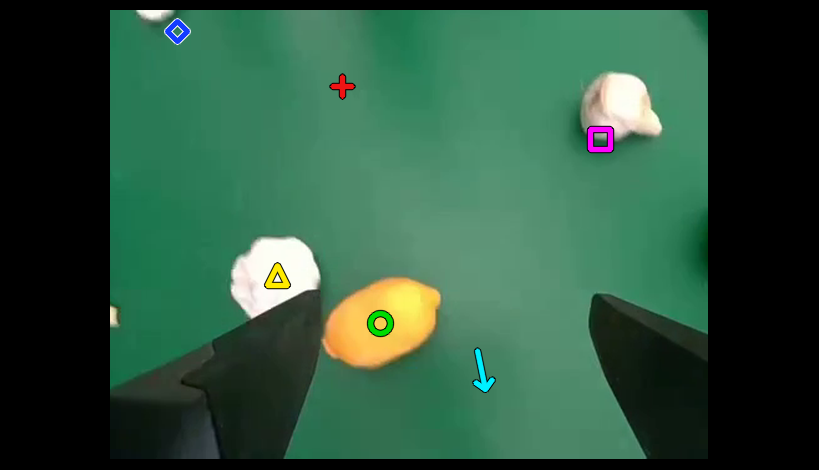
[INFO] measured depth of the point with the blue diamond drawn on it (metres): 0.36
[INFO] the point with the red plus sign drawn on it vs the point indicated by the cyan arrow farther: point with the red plus sign drawn on it
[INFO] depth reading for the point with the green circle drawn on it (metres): 0.24
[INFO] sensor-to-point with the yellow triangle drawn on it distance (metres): 0.26
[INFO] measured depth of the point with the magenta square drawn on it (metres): 0.30
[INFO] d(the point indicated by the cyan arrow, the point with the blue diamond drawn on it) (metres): 0.39
